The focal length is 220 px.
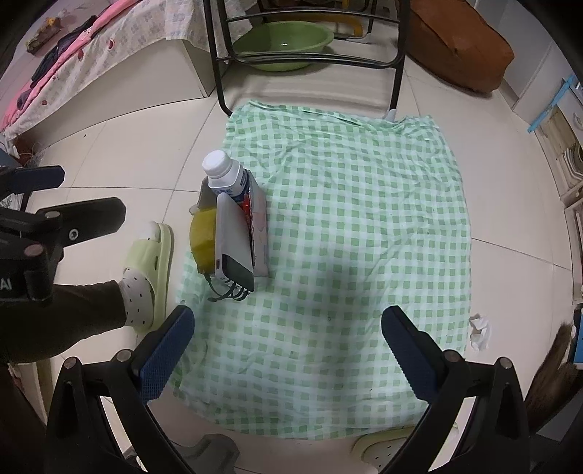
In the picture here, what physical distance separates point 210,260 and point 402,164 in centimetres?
44.6

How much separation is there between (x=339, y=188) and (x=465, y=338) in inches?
16.76

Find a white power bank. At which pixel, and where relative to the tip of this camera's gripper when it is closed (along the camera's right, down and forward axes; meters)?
(233, 241), offset (-0.070, -0.042, 0.157)

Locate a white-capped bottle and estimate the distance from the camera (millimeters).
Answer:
(224, 173), 295 millimeters

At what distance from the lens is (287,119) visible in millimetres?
475

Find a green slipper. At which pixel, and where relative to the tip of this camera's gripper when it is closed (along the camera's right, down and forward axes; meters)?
[149,270], offset (-0.266, 0.012, 0.246)

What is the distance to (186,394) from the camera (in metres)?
0.342

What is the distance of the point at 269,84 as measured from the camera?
1.822 feet

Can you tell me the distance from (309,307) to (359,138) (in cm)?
38.6

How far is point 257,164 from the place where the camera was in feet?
1.522

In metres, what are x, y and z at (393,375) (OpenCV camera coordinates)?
(0.200, 0.243, 0.333)

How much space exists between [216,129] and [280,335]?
0.519 m

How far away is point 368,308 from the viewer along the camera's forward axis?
372 mm

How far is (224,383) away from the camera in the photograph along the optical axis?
13.89 inches

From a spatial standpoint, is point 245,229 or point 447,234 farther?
point 447,234

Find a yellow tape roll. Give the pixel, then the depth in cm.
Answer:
(202,237), 30.8 cm

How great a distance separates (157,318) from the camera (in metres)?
0.383

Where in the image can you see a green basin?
(284, 44)

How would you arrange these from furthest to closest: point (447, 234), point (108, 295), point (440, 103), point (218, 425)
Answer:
point (440, 103)
point (447, 234)
point (218, 425)
point (108, 295)

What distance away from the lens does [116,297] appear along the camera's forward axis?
29.4 cm

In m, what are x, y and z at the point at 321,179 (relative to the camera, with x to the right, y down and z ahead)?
(0.073, -0.135, 0.444)

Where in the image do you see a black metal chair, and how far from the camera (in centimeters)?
(310, 55), 34.0 centimeters

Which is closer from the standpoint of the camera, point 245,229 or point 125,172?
point 245,229
